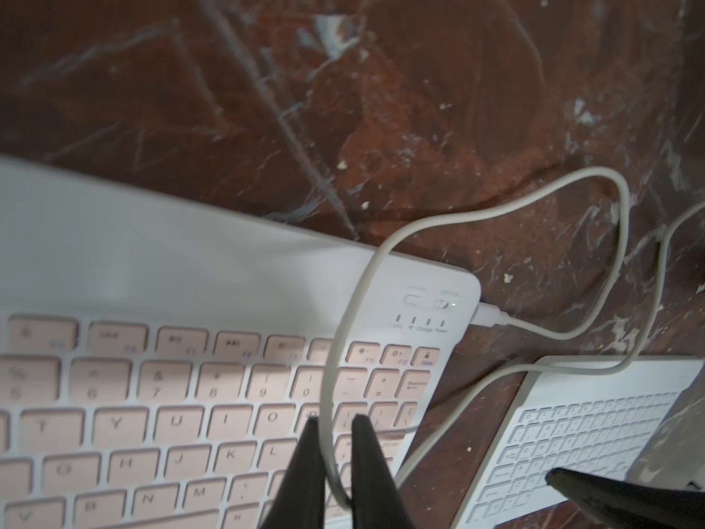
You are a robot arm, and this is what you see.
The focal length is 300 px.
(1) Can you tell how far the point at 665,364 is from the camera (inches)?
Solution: 10.3 inches
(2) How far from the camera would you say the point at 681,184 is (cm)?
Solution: 18.0 centimeters
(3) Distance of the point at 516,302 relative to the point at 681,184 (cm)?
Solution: 12.4 centimeters
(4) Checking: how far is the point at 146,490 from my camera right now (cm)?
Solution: 10.4 centimeters
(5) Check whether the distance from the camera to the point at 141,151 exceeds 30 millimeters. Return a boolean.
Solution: true
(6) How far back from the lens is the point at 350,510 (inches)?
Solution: 3.2 inches
